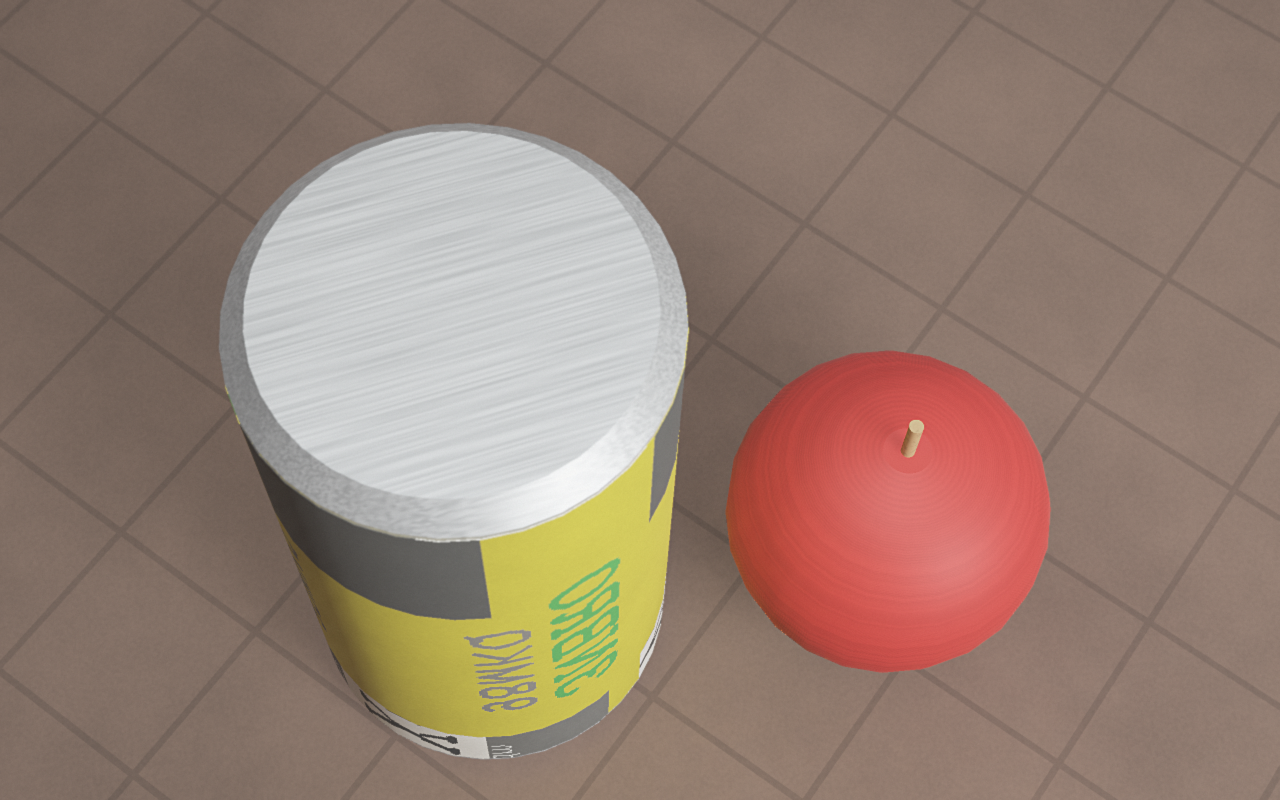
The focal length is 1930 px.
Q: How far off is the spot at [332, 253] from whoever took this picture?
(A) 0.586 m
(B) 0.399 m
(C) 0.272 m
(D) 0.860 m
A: (C)
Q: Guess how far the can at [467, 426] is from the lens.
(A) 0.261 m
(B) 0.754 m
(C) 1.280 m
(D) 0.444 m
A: (A)
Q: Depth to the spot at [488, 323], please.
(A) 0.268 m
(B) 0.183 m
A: (A)
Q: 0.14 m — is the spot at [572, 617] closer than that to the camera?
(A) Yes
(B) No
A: (B)
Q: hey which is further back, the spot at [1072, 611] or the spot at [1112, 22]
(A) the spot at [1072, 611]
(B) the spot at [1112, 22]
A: (B)
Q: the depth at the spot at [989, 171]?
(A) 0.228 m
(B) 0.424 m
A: (B)
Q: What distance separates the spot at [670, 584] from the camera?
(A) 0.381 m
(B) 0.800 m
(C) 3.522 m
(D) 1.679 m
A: (A)
